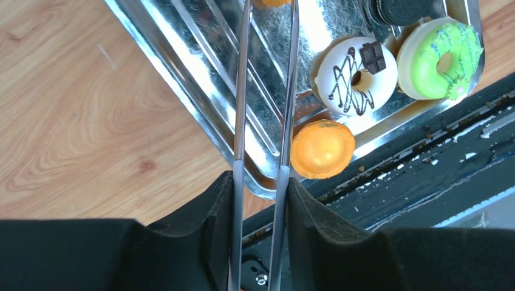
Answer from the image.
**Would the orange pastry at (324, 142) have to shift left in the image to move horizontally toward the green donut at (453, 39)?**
No.

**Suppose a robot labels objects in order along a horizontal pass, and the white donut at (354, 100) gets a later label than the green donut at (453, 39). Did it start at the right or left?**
Right.

